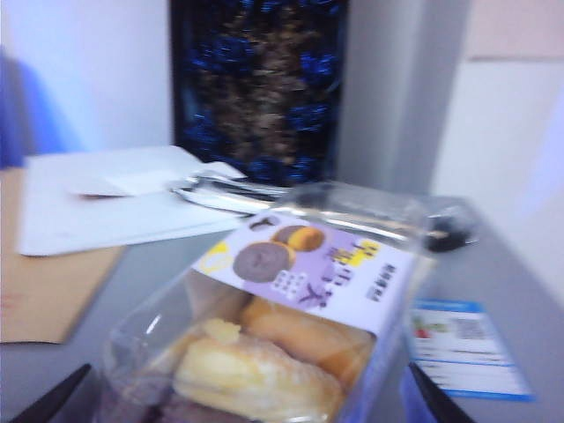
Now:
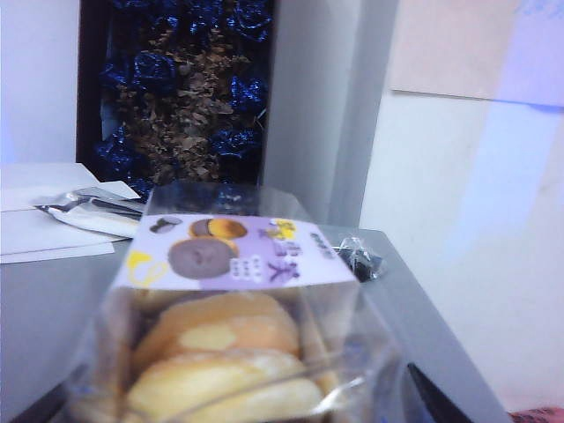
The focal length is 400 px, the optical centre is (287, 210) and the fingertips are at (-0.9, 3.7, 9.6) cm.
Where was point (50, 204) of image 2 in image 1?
[178, 187]
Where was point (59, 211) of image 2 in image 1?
[187, 192]
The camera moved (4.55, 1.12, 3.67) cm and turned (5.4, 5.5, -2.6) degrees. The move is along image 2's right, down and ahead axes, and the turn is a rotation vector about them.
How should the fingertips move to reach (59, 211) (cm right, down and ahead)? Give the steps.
Same point in image 1: (187, 192)
Lens distortion: small
Corrected for the turn = (187, 192) rotated by (-5.4, -5.5, 2.6) degrees = (145, 224)
Disparity in x = 145 - 59 = 86 px
Pixels from centre = 145 - 287 = -142 px
Depth = (focal length * move right - pixels from centre * move ahead) / disparity = (400 * 4.55 - (-142) * 3.67) / 86 = (1820 - (-521.14)) / 86 = 2341.14 / 86 = 27.2 cm
Right of the camera = (x - centre x) * depth / focal length = (59 - 287) * 27.2 / 400 = -15.5 cm
Down from the camera = (y - centre y) * depth / focal length = (211 - 210) * 27.2 / 400 = 0.1 cm
Offset = (right, down, depth) - fingertips = (-15.5, 0.1, 27.2) - (-0.9, 3.7, 9.6) = (-14.6, -3.6, 17.6) cm
Between the fingers? no
